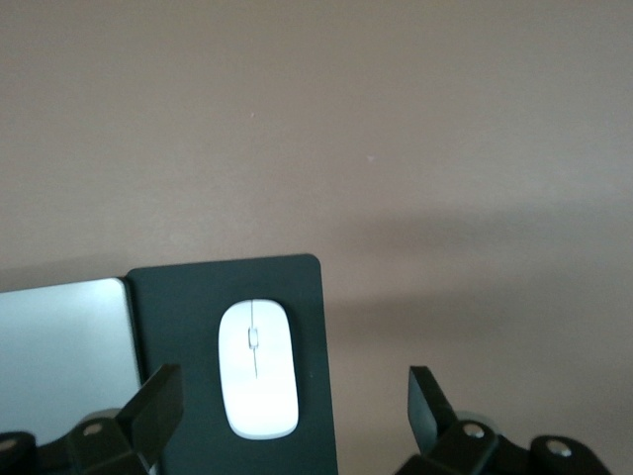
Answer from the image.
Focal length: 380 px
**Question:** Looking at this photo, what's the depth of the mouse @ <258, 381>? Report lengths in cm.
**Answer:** Estimated at 30.5 centimetres.

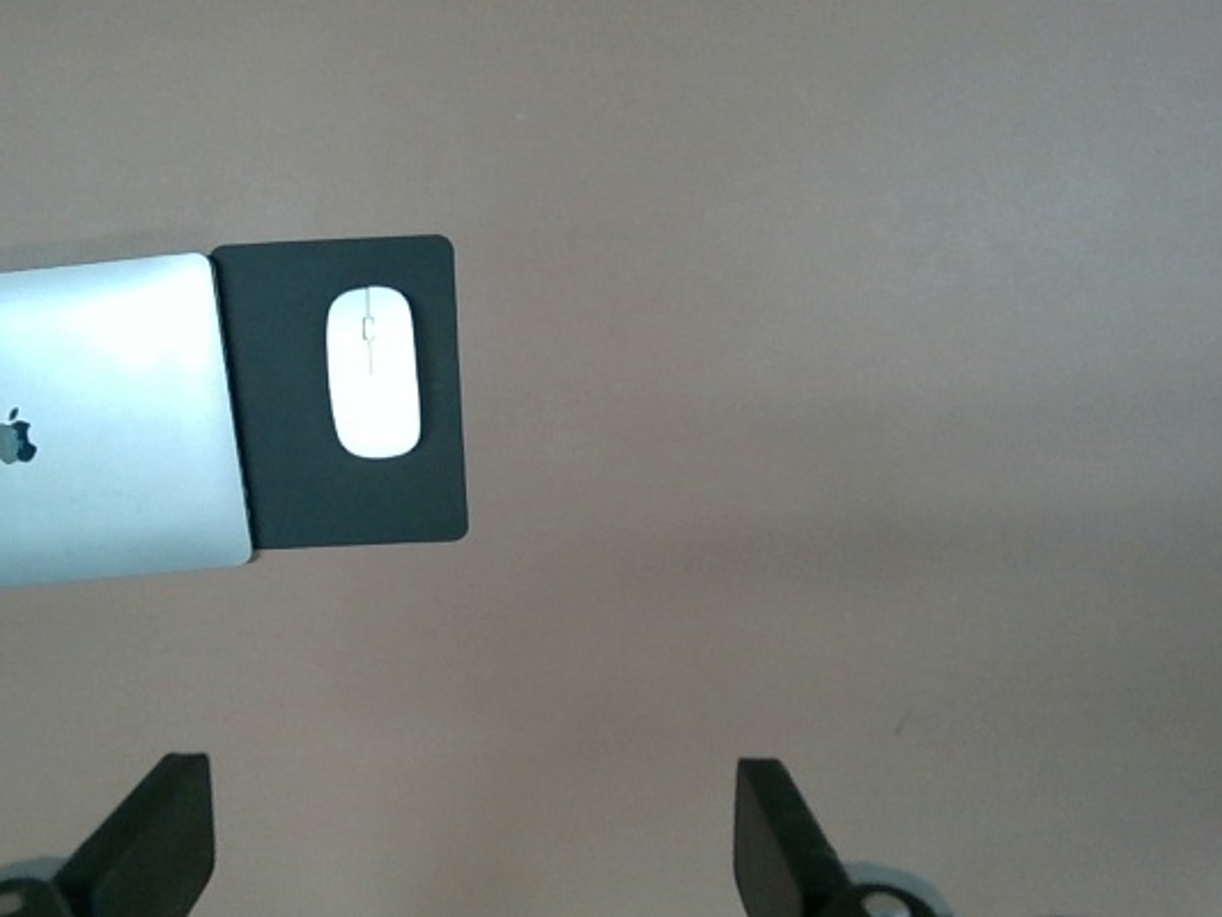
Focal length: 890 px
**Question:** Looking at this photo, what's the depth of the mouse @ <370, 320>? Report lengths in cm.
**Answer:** Estimated at 59.3 centimetres.

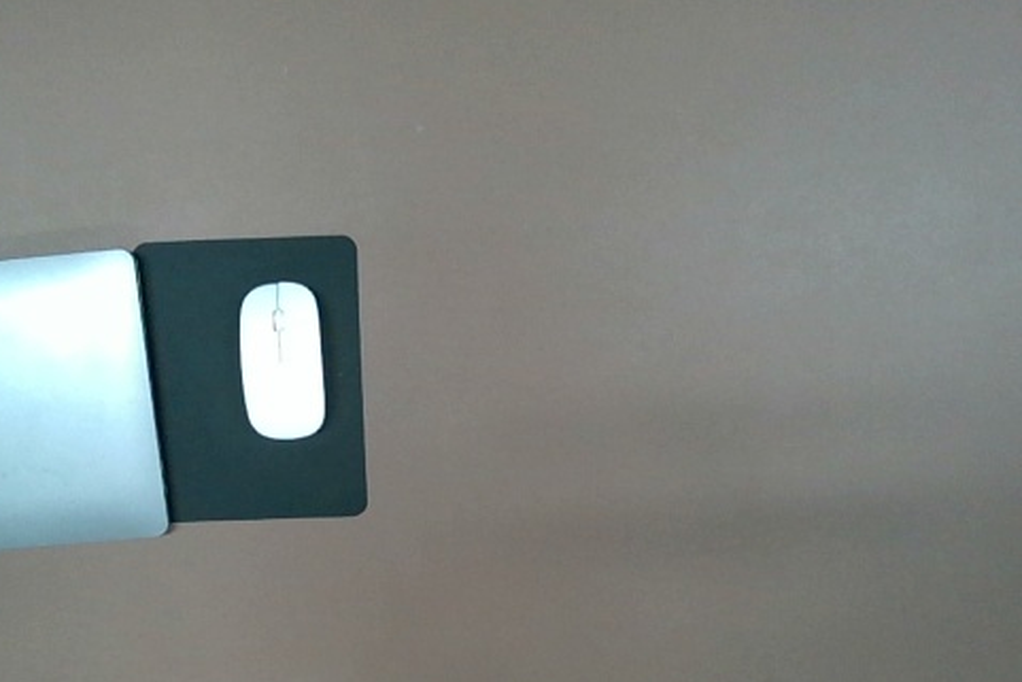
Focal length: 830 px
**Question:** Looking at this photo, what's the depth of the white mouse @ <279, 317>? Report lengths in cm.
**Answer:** Estimated at 59.9 centimetres.

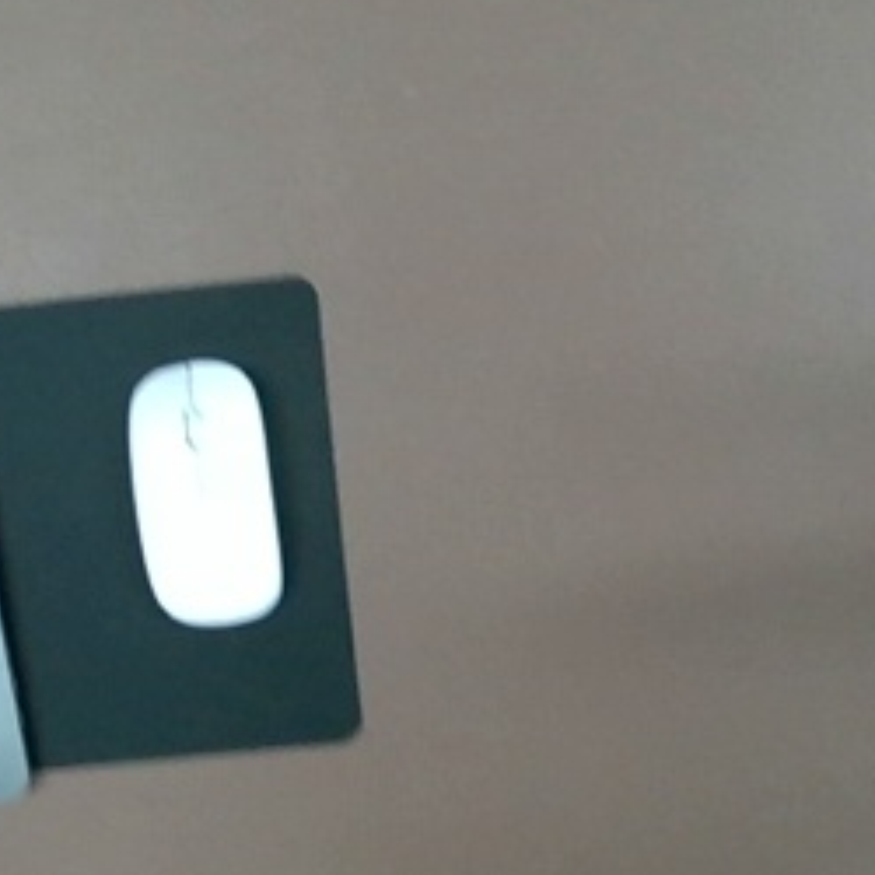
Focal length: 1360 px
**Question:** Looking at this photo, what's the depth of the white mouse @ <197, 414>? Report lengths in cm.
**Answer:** Estimated at 58.7 centimetres.

